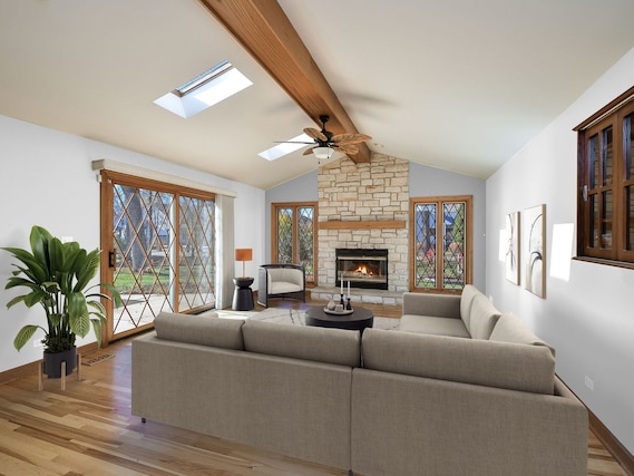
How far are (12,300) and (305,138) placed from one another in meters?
4.31

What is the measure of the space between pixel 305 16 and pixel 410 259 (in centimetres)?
527

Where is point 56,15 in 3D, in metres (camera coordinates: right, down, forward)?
(-1.69, -1.44, 2.13)

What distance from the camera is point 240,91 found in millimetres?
3654

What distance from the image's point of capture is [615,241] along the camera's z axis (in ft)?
7.44

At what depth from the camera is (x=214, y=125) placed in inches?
166

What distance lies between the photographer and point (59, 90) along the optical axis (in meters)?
2.86

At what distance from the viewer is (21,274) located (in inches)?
124

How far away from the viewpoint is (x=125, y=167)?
3995mm

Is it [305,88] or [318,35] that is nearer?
[318,35]

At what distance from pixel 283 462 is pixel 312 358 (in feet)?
2.12

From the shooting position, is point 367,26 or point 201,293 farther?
point 201,293

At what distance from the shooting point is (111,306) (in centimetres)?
411

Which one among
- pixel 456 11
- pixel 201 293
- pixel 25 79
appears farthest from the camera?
pixel 201 293

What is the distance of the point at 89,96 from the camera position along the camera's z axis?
3024 mm

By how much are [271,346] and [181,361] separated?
0.63 meters

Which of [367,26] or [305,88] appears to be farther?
[305,88]

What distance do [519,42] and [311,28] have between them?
1456 mm

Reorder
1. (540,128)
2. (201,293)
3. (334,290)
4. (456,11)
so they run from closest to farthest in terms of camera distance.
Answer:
(456,11) < (540,128) < (201,293) < (334,290)

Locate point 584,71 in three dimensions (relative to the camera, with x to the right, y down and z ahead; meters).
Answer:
(1.83, -1.14, 2.36)

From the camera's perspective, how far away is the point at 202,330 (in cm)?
223

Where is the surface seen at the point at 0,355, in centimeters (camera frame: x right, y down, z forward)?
(-287, 106, 297)

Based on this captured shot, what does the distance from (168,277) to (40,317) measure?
1834 millimetres
